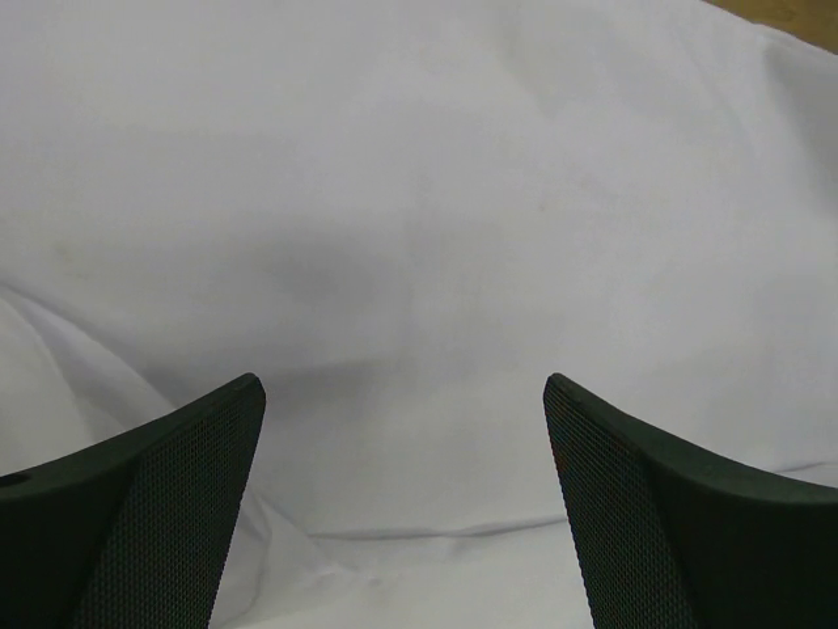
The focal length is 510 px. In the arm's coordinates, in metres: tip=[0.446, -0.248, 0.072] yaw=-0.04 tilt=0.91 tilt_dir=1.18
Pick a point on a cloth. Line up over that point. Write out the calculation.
Cloth: at (402, 210)
Going straight down, the gripper lands at: (350, 364)
Offset right in the image: about 0.021 m
Offset up in the image: about 0.059 m
Image right, in the arm's axes = (cos(yaw), sin(yaw)) = (cos(-0.04), sin(-0.04)) = (0.999, -0.040)
Image up, in the arm's axes = (-sin(yaw), cos(yaw)) = (0.040, 0.999)
Move = offset right * image right + offset up * image up = 0.021 * (0.999, -0.040) + 0.059 * (0.040, 0.999) = (0.023, 0.058) m
Target = tip + move = (0.446, -0.248) + (0.023, 0.058) = (0.469, -0.190) m
Distance to move = sqrt(0.023^2 + 0.058^2) = 0.062 m
Lined up before moving (within 0.02 m)? 0.062 >= 0.02, so no
